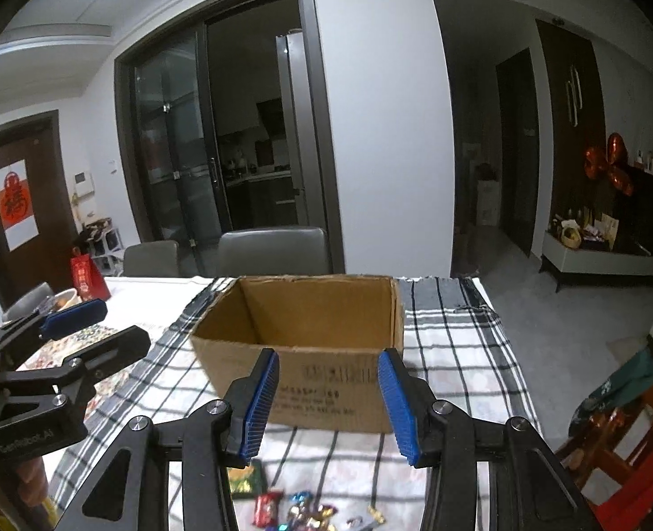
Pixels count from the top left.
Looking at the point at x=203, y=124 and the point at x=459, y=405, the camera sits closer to the point at x=459, y=405.
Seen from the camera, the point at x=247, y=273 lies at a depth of 0.8m.
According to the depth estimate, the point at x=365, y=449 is 0.3m from the camera.
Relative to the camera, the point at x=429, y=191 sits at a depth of 1.3m.
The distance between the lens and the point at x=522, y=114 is 2.0m.
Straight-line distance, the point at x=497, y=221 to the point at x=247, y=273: 3.3m.
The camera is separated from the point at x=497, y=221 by 3.0m.
